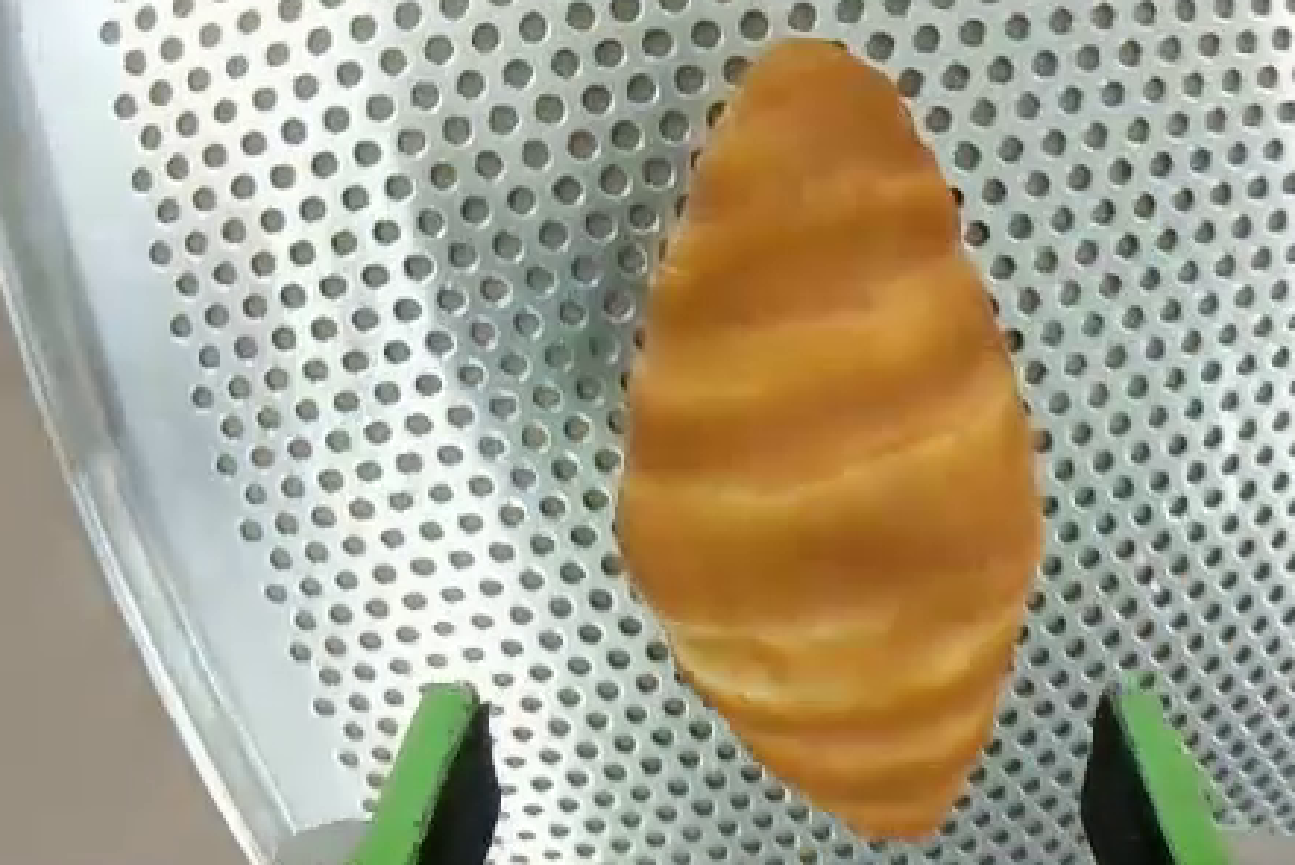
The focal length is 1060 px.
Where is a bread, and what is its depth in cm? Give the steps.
Position in the image: (830, 508)
Edge pixels: (630, 419), (1032, 456)
Span in the image = sqrt((1032 - 630)^2 + (456 - 419)^2) = 404 px
Physical span: about 6.3 cm
Depth = focal length * physical span / span in the image = 1060 * 6.3 / 404 = 16.5 cm
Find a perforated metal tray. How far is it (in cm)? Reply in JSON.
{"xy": [341, 54], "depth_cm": 16.2}
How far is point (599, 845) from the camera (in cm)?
22.4
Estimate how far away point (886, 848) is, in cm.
23.2
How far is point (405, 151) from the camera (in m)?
0.171
